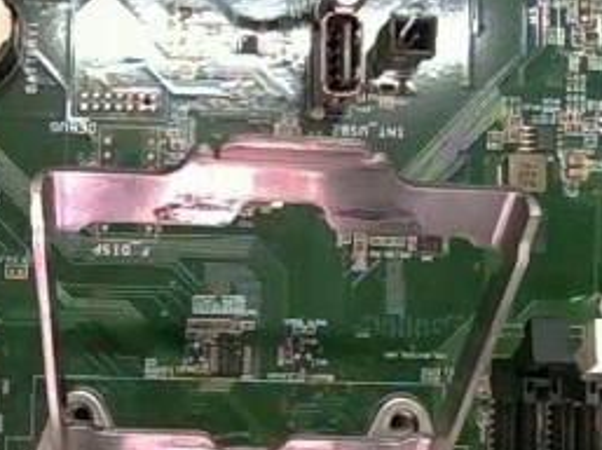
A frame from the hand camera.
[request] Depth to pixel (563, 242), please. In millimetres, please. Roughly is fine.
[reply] It's about 171 mm away.
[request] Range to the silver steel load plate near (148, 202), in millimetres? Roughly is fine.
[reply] It's roughly 158 mm from the lens.
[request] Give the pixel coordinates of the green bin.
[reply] I can't tell, because I don't see any green bin.
